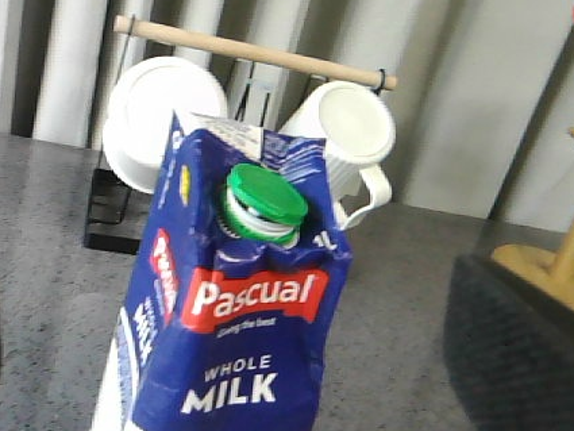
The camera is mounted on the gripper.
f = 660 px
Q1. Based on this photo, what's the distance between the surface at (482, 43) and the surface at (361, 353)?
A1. 40.3cm.

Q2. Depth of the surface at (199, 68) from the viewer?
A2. 46.8cm.

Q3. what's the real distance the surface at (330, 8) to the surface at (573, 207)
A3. 39.1cm.

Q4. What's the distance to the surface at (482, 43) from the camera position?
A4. 73.7cm.

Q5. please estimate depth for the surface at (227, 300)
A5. 21.2cm.

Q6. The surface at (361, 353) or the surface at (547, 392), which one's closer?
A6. The surface at (547, 392).

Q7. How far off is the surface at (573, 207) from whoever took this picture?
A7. 84.8cm.

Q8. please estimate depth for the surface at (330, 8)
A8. 70.8cm.

